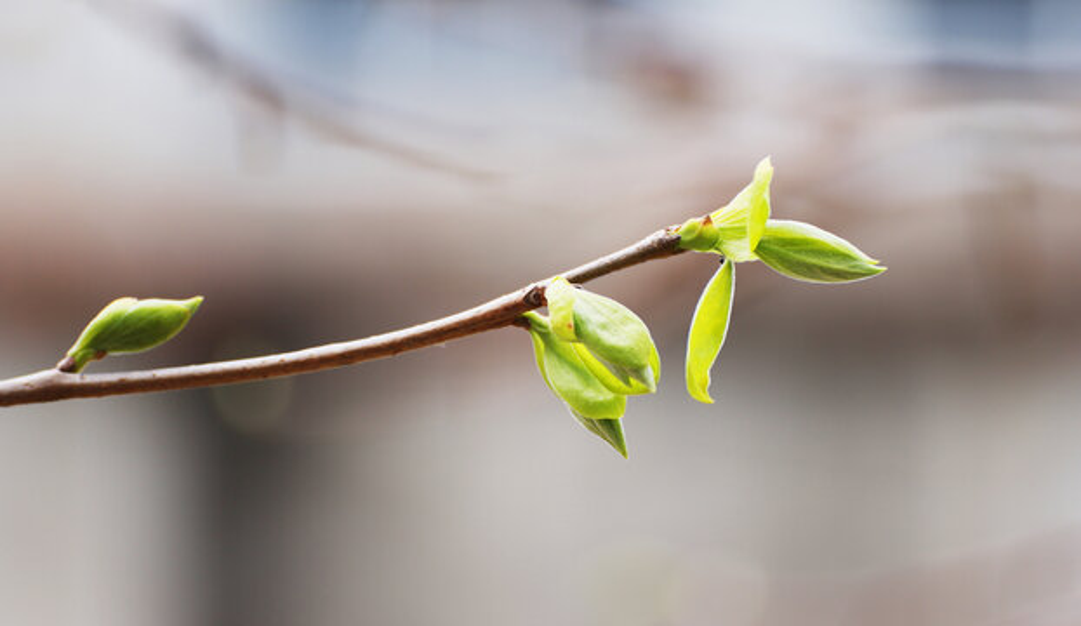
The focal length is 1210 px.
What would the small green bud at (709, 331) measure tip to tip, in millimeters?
18 mm
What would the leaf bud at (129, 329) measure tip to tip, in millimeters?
22 mm
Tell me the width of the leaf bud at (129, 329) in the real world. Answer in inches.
0.3 in
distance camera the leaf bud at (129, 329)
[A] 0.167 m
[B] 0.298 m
A
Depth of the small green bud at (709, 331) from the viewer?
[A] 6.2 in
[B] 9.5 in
A
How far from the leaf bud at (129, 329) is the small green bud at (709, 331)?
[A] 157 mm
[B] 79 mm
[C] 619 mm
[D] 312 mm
B
